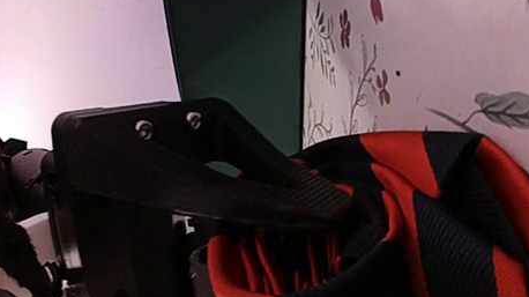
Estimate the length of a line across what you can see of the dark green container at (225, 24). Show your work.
True size ≈ 8.1 cm
Endpoints: (168, 24), (303, 24)
Apparent size = 303 - 168 = 135 px
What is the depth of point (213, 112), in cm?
13.0
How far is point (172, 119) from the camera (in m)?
0.120
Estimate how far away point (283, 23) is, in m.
0.236
